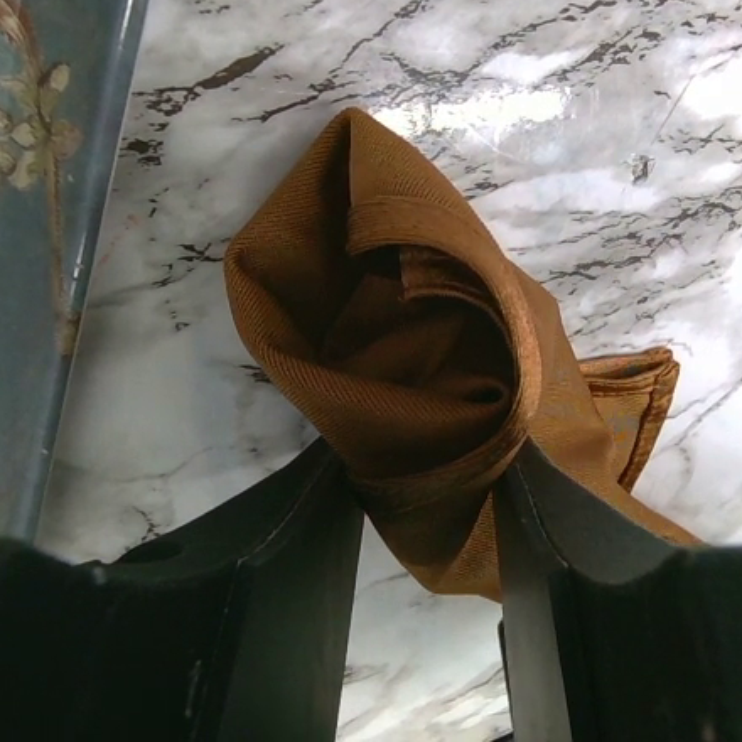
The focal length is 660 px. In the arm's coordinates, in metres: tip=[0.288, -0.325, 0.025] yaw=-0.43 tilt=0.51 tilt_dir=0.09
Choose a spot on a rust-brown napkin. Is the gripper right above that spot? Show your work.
Rust-brown napkin: at (381, 307)
Spot straight below the gripper: (412, 404)
Error right in the image: about -0.010 m
Error up in the image: about 0.039 m
Image right, in the arm's axes = (cos(yaw), sin(yaw)) = (cos(-0.43), sin(-0.43)) = (0.909, -0.417)
Image up, in the arm's axes = (-sin(yaw), cos(yaw)) = (0.417, 0.909)
Move = error right * image right + error up * image up = -0.010 * (0.909, -0.417) + 0.039 * (0.417, 0.909) = (0.007, 0.040) m
New position = tip + move = (0.288, -0.325) + (0.007, 0.040) = (0.295, -0.285) m
Distance to move = sqrt(0.007^2 + 0.040^2) = 0.041 m
Lined up (within 0.02 m)? 0.041 >= 0.02, so no
